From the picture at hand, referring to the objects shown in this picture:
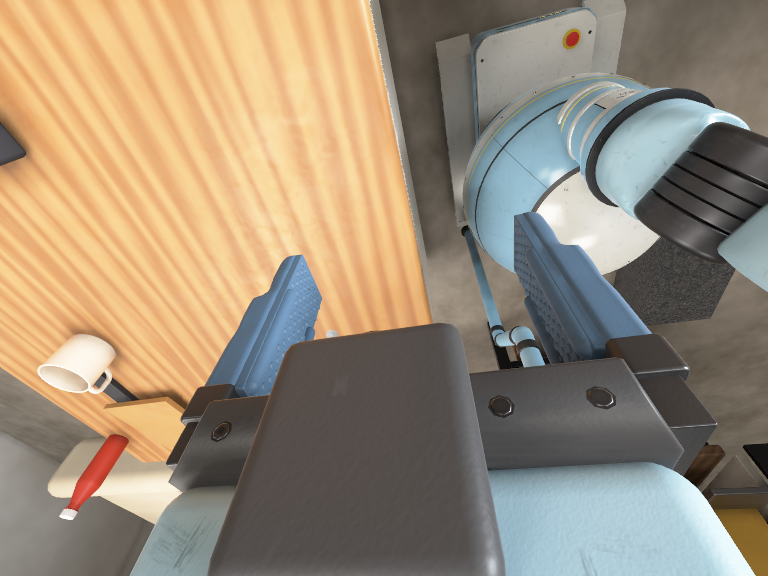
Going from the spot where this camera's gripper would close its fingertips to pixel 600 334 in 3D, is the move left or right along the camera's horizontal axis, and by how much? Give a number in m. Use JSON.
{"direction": "right", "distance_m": 0.043}

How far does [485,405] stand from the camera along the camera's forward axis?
0.066 meters

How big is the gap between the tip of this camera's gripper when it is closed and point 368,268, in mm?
452

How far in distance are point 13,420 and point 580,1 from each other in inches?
191.15

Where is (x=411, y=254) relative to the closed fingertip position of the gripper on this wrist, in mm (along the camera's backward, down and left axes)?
(-427, -46, -37)

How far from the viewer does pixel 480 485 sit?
3.6 cm

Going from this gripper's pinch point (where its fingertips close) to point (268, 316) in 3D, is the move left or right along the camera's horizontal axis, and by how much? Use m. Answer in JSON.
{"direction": "left", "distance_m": 0.054}

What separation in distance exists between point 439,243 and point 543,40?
33.87 inches

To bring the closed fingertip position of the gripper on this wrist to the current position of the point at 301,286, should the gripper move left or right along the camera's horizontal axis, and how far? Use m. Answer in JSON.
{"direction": "left", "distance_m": 0.048}

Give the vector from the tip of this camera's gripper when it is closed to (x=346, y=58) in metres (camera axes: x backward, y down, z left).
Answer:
(-0.251, -0.267, 0.057)

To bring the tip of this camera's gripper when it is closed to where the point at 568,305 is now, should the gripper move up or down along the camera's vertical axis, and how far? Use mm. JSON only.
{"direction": "down", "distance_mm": 18}

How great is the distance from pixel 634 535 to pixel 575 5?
149.9cm

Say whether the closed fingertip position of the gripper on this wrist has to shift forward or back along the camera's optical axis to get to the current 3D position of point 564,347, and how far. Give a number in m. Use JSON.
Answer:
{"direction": "back", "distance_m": 0.055}

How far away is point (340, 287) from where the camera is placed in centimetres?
63.8

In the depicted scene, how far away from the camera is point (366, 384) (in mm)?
49

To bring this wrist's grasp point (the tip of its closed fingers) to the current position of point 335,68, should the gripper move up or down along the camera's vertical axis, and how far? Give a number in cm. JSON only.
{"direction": "up", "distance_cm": 26.0}

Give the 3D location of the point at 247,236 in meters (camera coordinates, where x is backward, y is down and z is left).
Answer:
(-0.575, -0.089, 0.235)

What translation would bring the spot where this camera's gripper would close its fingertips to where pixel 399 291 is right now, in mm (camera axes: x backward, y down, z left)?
(-480, 20, -18)

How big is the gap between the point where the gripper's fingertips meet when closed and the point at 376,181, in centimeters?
37.7

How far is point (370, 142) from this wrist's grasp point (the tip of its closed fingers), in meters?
0.367
